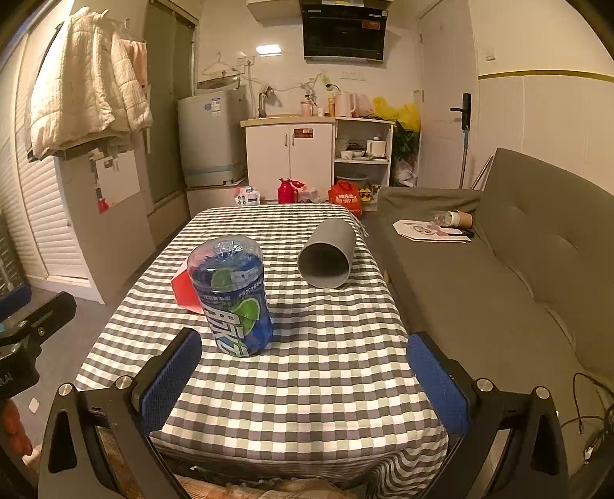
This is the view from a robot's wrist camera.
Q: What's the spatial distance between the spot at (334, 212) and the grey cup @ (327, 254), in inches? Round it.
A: 9 in.
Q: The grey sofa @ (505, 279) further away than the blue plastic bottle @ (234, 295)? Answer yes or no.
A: Yes.
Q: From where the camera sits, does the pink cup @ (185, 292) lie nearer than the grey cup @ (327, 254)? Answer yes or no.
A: Yes.
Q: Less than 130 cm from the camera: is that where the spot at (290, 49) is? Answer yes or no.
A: No.
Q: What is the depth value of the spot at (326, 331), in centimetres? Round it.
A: 26 cm.
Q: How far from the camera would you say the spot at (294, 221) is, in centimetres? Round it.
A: 54 cm.
